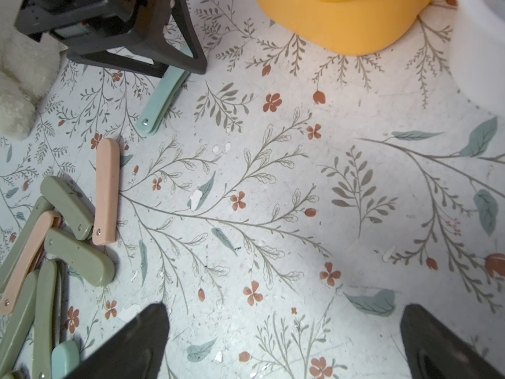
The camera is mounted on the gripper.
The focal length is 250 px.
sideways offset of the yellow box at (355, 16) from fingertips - right 4.0 centimetres
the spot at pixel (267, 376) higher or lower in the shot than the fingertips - lower
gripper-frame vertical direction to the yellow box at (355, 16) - up
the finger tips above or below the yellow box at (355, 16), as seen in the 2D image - below
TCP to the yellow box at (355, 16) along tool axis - 10.6 centimetres
